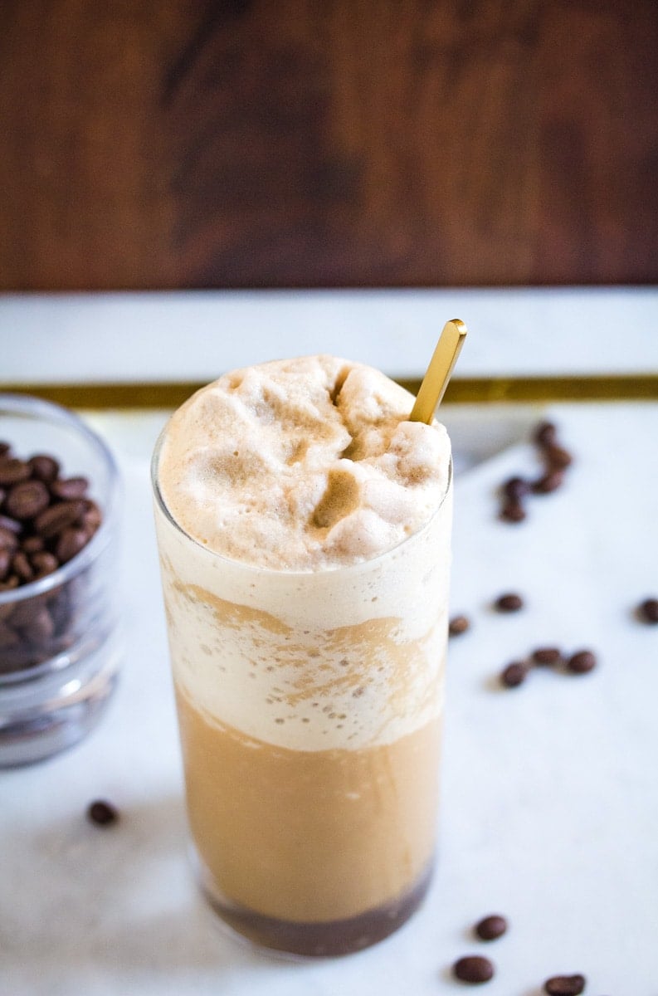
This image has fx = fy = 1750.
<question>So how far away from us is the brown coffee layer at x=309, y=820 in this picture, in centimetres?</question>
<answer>44 cm.</answer>
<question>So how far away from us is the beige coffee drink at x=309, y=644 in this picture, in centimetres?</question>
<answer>40 cm.</answer>
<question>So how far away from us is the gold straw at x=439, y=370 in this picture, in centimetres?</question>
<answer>40 cm.</answer>
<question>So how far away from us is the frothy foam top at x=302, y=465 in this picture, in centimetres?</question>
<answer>40 cm.</answer>
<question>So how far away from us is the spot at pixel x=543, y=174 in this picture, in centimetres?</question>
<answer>65 cm.</answer>
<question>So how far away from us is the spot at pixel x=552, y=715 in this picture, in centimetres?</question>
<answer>54 cm.</answer>
